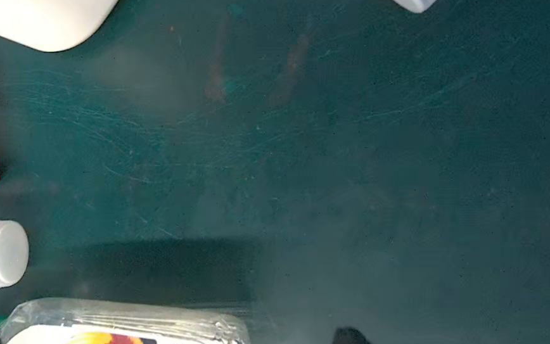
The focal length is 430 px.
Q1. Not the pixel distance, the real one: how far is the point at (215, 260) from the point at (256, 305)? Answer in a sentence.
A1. A straight line from the point at (215, 260) to the point at (256, 305) would be 31 millimetres long.

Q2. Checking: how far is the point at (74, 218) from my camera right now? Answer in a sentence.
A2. The distance from the camera to the point at (74, 218) is 275 millimetres.

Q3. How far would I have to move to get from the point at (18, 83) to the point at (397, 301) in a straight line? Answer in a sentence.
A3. The direct distance between the point at (18, 83) and the point at (397, 301) works out to 285 millimetres.

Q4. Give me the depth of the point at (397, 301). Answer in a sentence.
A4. In camera coordinates, the point at (397, 301) has a depth of 243 millimetres.

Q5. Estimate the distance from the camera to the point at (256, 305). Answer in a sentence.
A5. The z-distance from the camera to the point at (256, 305) is 254 millimetres.

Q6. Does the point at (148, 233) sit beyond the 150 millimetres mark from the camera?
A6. yes

